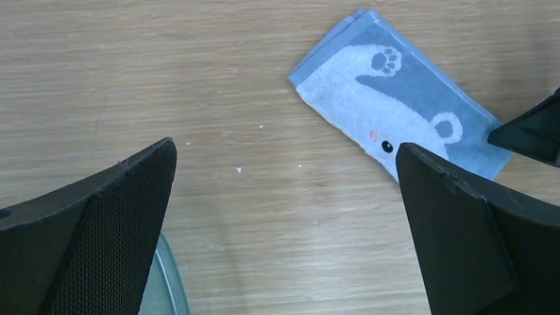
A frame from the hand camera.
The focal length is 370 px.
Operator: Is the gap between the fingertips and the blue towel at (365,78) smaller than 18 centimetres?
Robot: Nope
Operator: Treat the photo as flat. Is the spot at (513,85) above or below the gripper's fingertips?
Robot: Above
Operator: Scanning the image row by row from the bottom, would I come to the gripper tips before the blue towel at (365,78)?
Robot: Yep
